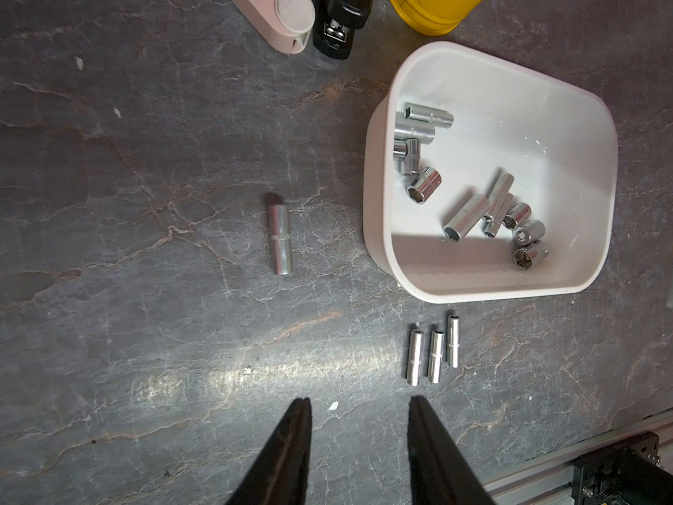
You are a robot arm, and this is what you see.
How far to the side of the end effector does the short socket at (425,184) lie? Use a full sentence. The sideways correction needed to align the end effector with the short socket at (425,184) is 5.7 cm right.
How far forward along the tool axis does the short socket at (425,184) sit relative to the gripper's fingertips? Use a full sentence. The remaining forward travel before the fingers are even with the short socket at (425,184) is 17.9 cm.
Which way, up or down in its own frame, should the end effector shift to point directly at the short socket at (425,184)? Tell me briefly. Move the gripper up.
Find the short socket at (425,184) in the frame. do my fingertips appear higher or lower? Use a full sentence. The fingertips are lower in the frame.
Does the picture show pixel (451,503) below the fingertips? Yes.
